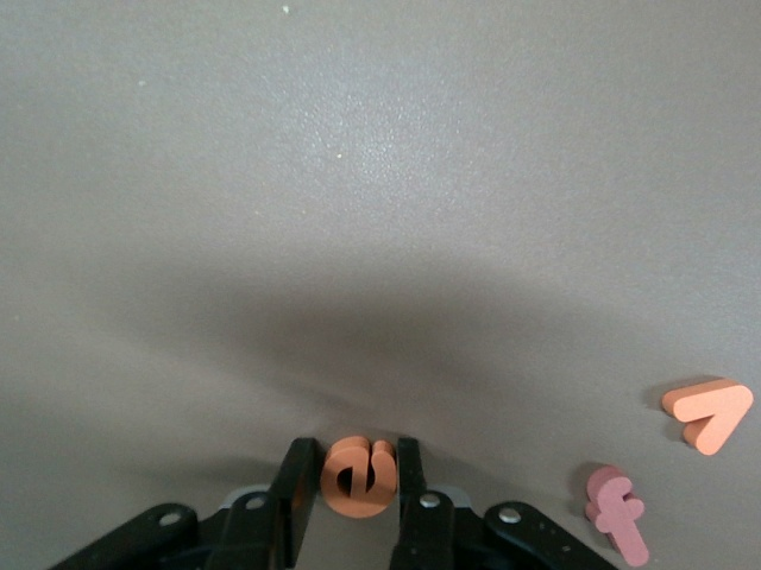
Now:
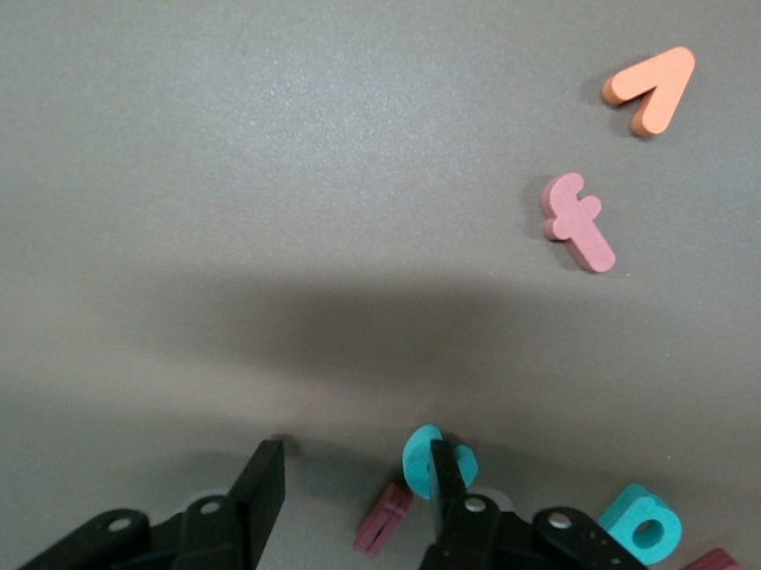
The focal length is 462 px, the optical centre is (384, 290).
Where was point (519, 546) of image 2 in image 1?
on the gripper
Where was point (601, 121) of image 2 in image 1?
[655, 424]
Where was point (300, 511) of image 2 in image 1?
out of view
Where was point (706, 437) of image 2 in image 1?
out of view
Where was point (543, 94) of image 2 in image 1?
[607, 393]
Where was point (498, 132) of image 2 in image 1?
[559, 419]
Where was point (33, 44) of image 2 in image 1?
[150, 274]
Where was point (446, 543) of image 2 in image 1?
on the gripper
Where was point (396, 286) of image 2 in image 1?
hidden
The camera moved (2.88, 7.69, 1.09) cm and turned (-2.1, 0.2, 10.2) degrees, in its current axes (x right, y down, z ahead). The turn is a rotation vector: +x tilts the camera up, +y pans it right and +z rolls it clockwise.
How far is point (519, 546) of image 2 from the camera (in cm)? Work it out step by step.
Match in image 1: it moves with the camera, so can't triangulate
Depth ≈ 10.6 cm
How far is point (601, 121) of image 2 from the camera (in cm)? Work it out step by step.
Match in image 1: (655, 424)
Lens distortion: small
Corrected for the turn = (655, 424) rotated by (2.1, -0.2, -10.2) degrees = (668, 356)
Shift in y = 356 − 121 = 235 px
Pixels from centre = 356 − 290 = 66 px
Depth = (focal length × move down − pixels from centre × move ahead) / shift = (462 × 7.69 − 66 × 1.09) / 235 = (3552.78 − 71.94) / 235 = 3480.84 / 235 = 14.8 cm
